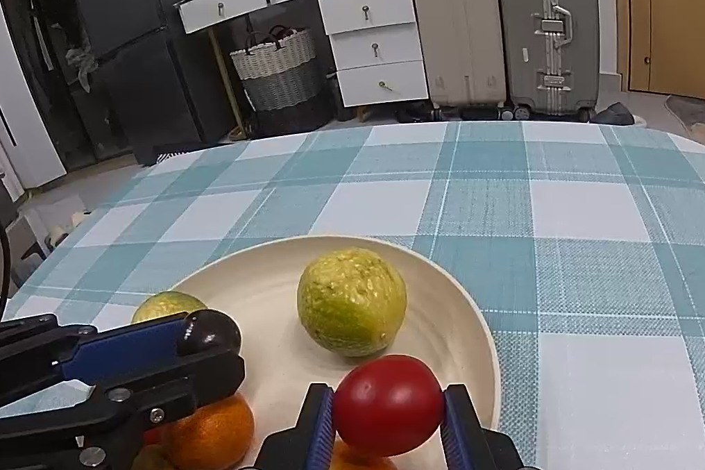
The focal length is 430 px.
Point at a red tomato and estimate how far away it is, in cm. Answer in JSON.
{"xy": [387, 405], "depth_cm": 10.8}
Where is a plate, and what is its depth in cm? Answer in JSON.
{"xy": [252, 282], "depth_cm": 24.3}
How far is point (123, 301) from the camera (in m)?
0.281
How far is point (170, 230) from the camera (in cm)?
34.9
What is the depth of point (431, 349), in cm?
19.5
